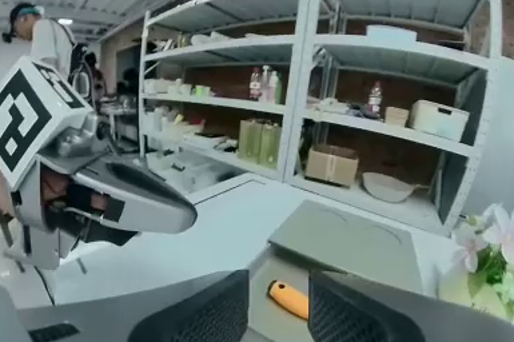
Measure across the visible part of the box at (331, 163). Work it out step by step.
Physical size: about 27.8 cm
Edges: (309, 158), (357, 170)
Size in the image = sqrt((357 - 309)^2 + (170 - 158)^2) = 49 px
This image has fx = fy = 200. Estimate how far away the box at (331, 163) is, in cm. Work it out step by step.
Distance = focal length * physical size / size in the image = 200 * 27.8 / 49 = 113.5 cm
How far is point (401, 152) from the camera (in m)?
1.425
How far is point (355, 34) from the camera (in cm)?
136.8
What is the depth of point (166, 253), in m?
0.296
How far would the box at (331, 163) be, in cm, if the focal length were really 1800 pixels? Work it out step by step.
Distance = focal length * physical size / size in the image = 1800 * 27.8 / 49 = 1021.2 cm
